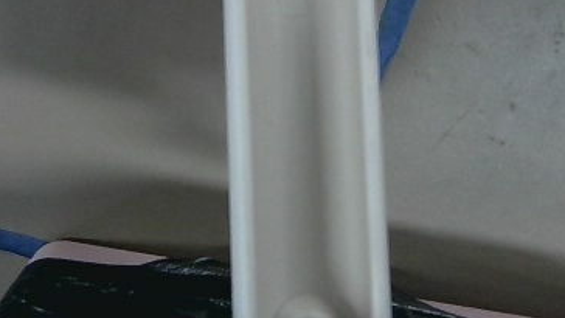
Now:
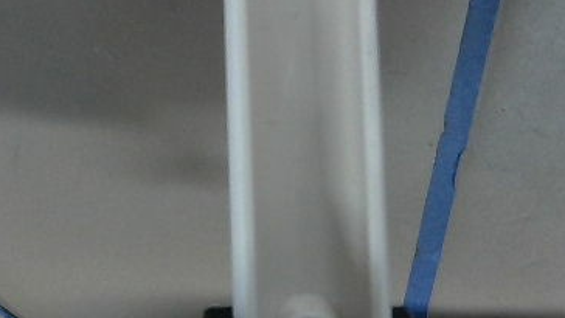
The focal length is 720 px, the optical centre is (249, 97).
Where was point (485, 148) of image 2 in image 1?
[416, 54]
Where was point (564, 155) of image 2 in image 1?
[491, 76]
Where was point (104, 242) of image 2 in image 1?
[23, 87]
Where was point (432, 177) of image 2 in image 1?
hidden
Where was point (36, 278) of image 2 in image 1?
out of view
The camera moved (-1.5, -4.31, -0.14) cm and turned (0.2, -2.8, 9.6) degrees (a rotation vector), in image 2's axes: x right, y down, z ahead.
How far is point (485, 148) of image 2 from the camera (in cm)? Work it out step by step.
Match in image 1: (416, 54)
Lens distortion: small
Corrected for the turn = (416, 54) rotated by (-0.2, 2.8, -9.6) degrees = (444, 25)
Disparity in y = 25 - 148 = -123 px
Pixels from centre = 25 - 97 = -72 px
Depth = (focal length × move down - pixels from centre × move ahead) / disparity = (720 × (-4.31) - (-72) × (-0.14)) / (-123) = (-3103.2 - 10.08) / (-123) = -3113.28 / (-123) = 25.3 cm
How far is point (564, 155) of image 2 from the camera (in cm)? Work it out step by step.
Match in image 1: (491, 76)
Lens distortion: small
Corrected for the turn = (491, 76) rotated by (-0.2, 2.8, -9.6) degrees = (524, 34)
Disparity in y = 34 - 155 = -121 px
Pixels from centre = 34 - 97 = -63 px
Depth = (focal length × move down - pixels from centre × move ahead) / disparity = (720 × (-4.31) - (-63) × (-0.14)) / (-121) = (-3103.2 - 8.82) / (-121) = -3112.02 / (-121) = 25.7 cm
